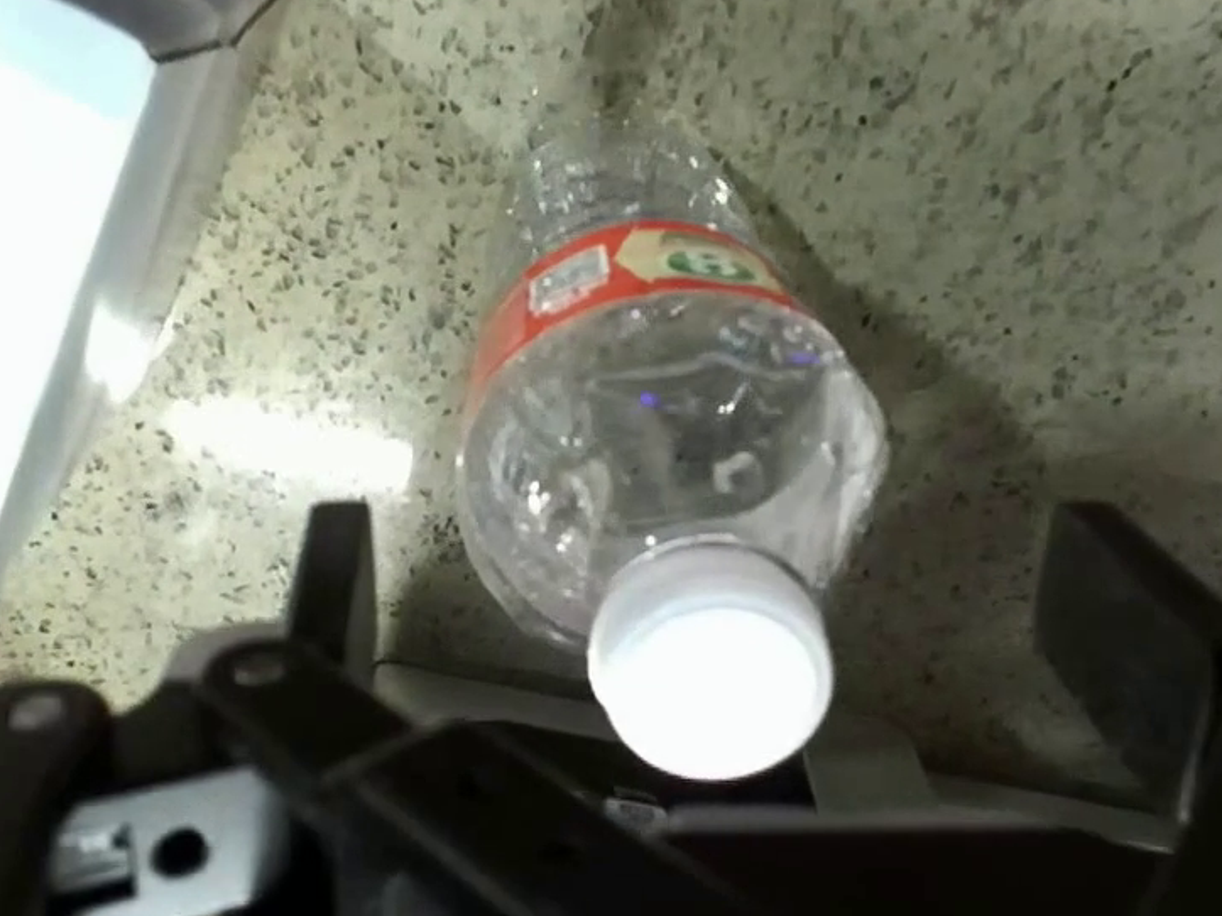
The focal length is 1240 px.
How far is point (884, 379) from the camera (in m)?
0.349
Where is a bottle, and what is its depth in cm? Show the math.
Pixel: (670, 458)
Edges: (464, 403), (871, 498)
Apparent span = sqrt((871 - 464)^2 + (498 - 403)^2) = 418 px
Real span ≈ 7.0 cm
Distance from the camera = focal length * real span / apparent span = 1240 * 7.0 / 418 = 20.8 cm
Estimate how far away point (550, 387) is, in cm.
20.1
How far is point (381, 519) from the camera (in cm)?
37.9
